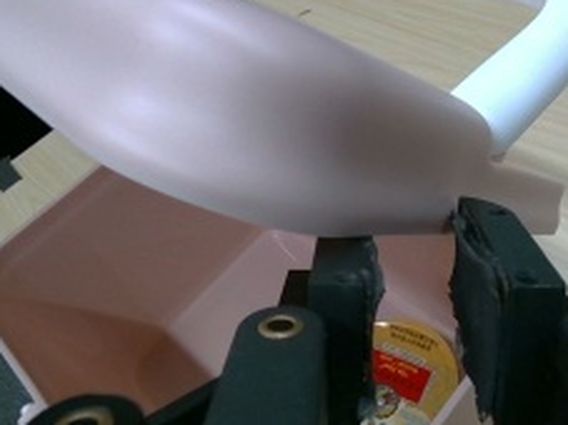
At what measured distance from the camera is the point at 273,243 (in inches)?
15.22

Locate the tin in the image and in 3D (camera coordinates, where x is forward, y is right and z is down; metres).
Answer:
(406, 388), at (0.271, 0.063, 0.090)

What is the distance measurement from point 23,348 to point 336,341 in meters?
0.22

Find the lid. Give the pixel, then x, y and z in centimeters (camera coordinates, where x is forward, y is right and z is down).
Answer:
[213,96], at (7.6, -0.9, -1.6)

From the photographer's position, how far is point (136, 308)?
34.5cm

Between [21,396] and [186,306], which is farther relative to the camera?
[21,396]

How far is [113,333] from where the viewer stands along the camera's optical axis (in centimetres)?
33.5

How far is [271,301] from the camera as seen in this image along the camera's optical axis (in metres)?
0.36

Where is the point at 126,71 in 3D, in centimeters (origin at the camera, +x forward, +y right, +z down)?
(8.2, -2.2, -2.0)

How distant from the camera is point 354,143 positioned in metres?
0.08

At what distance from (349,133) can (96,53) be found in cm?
3.9

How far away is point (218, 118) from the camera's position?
0.252ft

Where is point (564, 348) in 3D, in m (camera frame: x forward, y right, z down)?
(0.066, 0.036, 0.018)

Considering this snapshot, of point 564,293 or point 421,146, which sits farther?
point 421,146

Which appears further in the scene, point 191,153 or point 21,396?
point 21,396

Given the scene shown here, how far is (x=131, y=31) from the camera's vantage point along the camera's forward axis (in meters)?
0.08

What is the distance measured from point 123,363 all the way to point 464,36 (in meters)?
0.37

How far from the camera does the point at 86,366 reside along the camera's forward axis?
0.30 meters

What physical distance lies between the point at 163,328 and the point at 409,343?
16.4 cm
